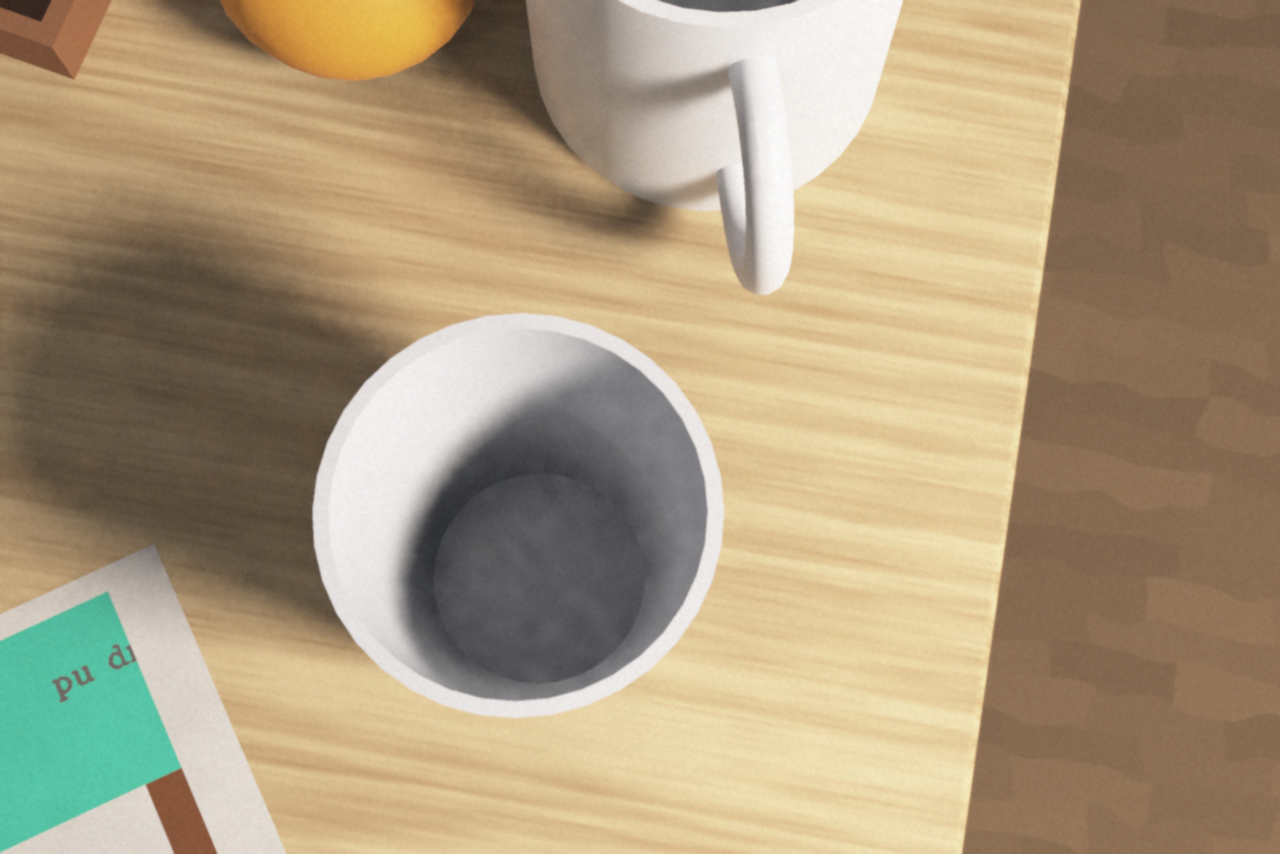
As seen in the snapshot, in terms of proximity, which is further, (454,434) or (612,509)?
(612,509)

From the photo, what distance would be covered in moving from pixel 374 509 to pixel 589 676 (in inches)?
2.23

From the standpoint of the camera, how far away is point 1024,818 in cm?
119.6

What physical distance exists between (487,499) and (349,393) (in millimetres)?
43

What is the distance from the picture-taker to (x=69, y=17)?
0.47 m

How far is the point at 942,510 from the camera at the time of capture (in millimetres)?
464

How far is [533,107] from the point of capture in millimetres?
487

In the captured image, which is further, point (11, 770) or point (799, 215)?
point (799, 215)

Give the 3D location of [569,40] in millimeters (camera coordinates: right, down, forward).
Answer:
(-15, -81, 418)

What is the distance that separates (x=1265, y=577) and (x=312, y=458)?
2.940 ft

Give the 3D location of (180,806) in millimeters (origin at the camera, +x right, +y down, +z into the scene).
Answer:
(-103, 85, 448)

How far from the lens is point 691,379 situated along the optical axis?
47.1cm

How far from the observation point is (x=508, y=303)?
47.6 centimetres

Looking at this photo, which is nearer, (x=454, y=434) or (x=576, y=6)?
(x=576, y=6)

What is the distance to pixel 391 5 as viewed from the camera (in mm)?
442

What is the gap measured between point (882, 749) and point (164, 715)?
163 millimetres

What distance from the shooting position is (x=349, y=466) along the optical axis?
38.6cm
